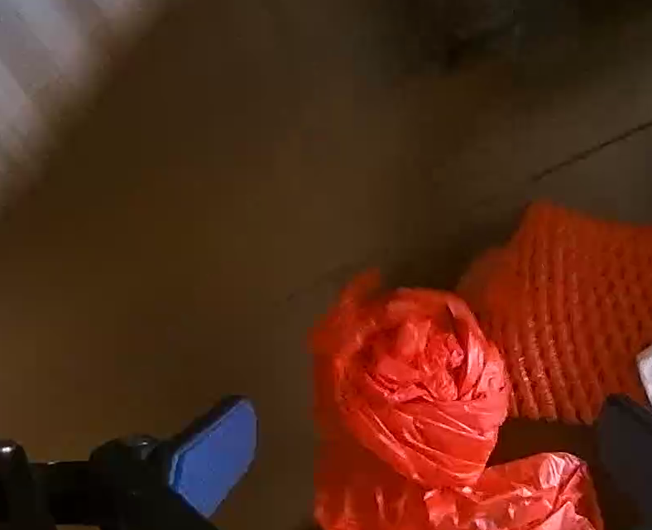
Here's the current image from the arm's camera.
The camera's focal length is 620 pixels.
dist the surface at [299, 465] to the surface at [611, 76]: 203 millimeters.
estimated depth of the surface at [47, 302]: 272 millimeters.
the surface at [310, 129] range from camera: 237 millimeters.
